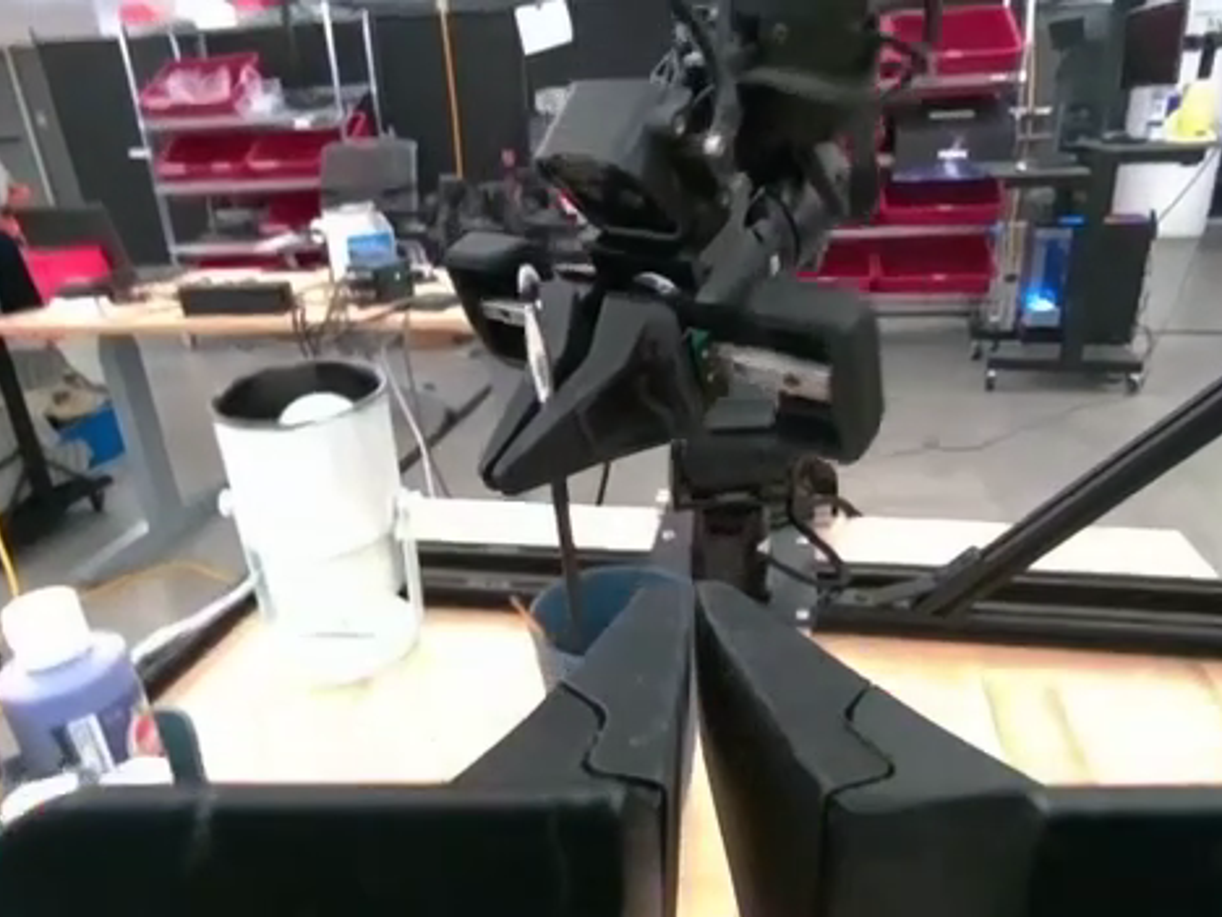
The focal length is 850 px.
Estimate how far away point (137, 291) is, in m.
2.27
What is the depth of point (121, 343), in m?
2.47
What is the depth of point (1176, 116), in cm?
319.3
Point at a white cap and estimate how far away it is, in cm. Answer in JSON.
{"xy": [43, 617], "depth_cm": 34.6}
